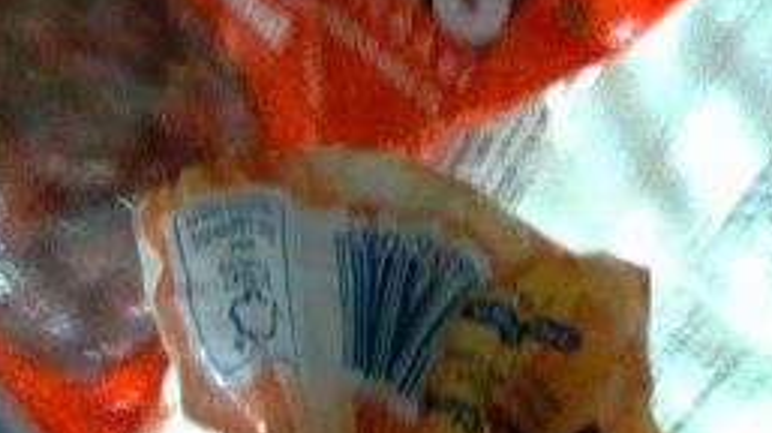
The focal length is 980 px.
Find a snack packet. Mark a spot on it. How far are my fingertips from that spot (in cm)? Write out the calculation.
Where the fingertips would meet: at (415, 425), depth: about 9.5 cm
Snack packet: at (401, 344), depth: about 7.9 cm
Ahead = object depth - fingertip depth = 7.9 - 9.5 = -1.6 cm
Right of the fingertips: about -0.1 cm
Down from the fingertips: about -1.2 cm
Distance = sqrt(ahead^2 + right^2 + down^2) = sqrt((-1.6)^2 + (-0.1)^2 + (-1.2)^2) = 2.0 cm
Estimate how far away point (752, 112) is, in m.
0.16
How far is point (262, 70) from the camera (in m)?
0.17
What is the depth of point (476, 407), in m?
0.08
